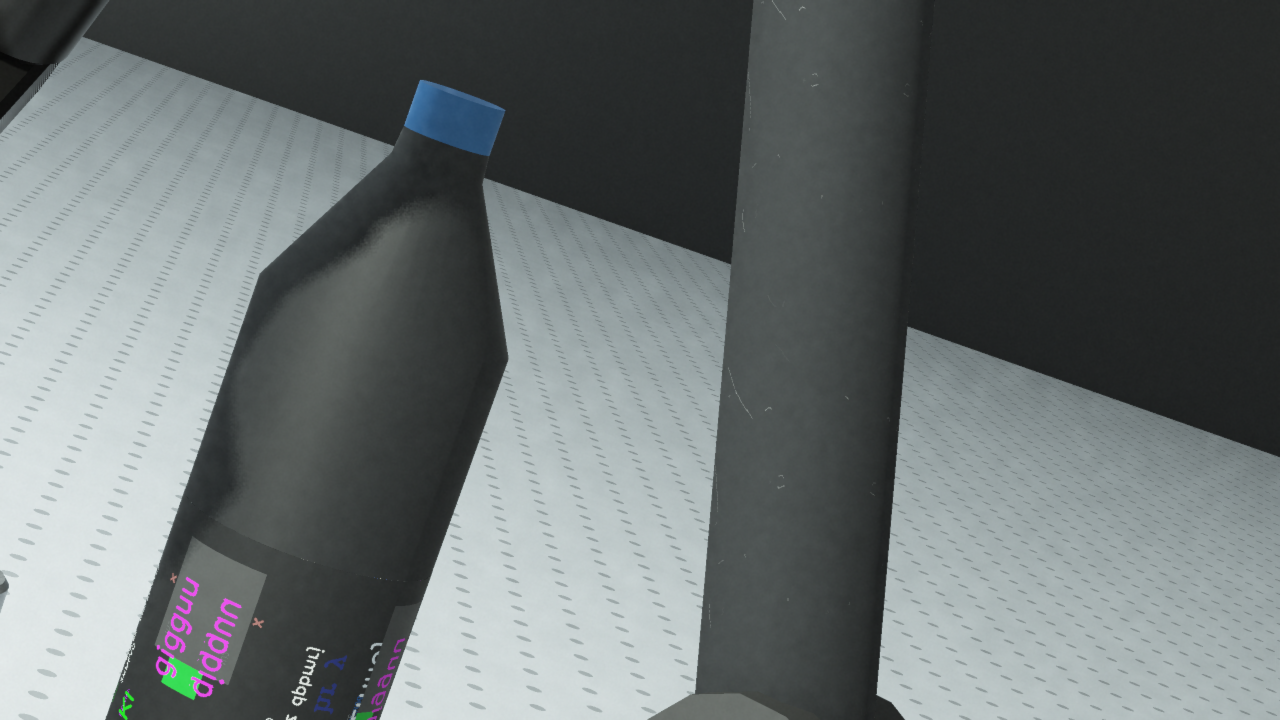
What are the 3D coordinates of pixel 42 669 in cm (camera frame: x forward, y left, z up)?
(125.2, 25.8, -13.4)

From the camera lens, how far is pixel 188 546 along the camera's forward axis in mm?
953

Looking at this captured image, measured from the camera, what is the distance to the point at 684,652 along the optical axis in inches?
67.88

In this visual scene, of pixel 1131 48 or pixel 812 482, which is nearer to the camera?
pixel 812 482

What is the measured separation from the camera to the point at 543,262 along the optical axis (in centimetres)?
350.3

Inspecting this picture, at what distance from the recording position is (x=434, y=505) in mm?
955

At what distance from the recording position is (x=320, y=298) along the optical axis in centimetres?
93.3

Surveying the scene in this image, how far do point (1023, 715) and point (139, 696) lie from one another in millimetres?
1034

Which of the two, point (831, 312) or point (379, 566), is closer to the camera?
point (831, 312)

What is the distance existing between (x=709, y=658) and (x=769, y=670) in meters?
0.018

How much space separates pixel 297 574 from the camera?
0.938 metres

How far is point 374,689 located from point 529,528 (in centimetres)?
95.2

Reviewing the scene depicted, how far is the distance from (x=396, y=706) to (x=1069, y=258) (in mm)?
3159

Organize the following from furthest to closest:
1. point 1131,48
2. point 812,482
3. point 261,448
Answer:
point 1131,48, point 261,448, point 812,482

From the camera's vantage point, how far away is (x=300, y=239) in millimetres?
958

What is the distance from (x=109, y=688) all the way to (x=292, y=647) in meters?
0.343

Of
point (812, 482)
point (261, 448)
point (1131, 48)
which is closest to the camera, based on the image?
point (812, 482)

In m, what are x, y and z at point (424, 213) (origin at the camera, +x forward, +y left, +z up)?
(0.943, 0.070, 0.048)

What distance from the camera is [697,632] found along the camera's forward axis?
1.791 m

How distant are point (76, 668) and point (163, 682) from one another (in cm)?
33.3

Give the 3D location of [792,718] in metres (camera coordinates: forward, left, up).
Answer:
(0.688, -0.036, -0.085)

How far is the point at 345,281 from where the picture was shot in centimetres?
93.4
